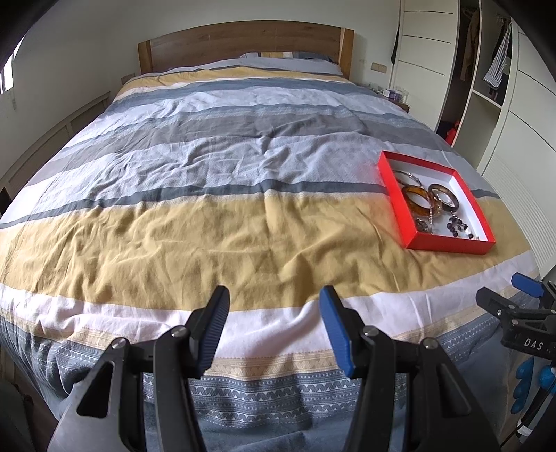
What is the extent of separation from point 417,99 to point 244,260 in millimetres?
1958

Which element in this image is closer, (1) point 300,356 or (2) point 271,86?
(1) point 300,356

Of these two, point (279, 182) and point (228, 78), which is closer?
point (279, 182)

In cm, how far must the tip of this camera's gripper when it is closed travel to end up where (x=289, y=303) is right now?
7.7

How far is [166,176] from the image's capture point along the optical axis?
0.336 m

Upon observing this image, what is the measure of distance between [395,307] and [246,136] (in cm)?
42.9

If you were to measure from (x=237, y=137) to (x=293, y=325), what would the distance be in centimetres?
40.2

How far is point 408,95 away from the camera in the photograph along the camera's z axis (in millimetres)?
1325

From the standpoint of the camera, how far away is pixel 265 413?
13.3 centimetres

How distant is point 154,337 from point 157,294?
48mm

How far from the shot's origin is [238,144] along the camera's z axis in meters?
0.413

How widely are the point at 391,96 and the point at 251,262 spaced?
200.2cm

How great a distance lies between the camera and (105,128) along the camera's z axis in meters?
0.594

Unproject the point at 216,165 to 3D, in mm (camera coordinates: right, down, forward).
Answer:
(-105, -123, 360)

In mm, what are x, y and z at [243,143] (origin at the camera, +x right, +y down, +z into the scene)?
(-66, -190, 417)

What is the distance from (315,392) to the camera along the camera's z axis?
14.7 centimetres

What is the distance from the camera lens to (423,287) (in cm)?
21.6

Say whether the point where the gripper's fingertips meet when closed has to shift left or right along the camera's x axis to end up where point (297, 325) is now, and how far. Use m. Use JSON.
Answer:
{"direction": "right", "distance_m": 0.021}

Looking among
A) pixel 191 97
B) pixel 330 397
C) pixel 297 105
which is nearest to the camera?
pixel 330 397

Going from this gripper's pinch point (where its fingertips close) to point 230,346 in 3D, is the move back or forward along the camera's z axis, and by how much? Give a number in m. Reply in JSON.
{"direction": "forward", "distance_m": 0.031}

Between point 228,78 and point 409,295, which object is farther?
point 228,78

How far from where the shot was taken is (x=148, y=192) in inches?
12.06

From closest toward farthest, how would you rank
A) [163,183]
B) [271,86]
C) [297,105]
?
[163,183] < [297,105] < [271,86]

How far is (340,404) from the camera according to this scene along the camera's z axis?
13.9 centimetres

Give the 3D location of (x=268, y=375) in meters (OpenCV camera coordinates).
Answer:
(-0.006, 0.119, 0.152)

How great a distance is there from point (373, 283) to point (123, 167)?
0.502 metres

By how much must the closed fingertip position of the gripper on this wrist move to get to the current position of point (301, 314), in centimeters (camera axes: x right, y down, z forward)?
(2.5, 4.2, 6.2)
